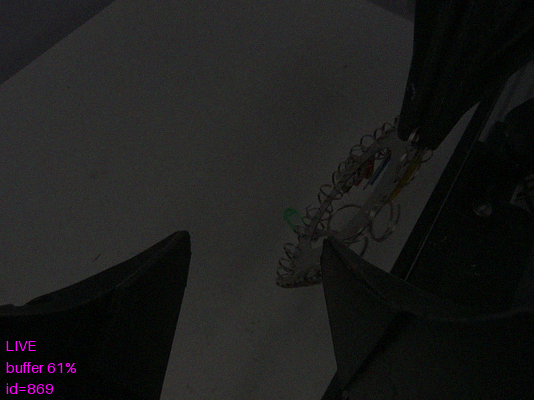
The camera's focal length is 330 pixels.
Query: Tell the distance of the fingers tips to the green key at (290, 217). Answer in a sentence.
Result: I'd put it at 33.7 centimeters.
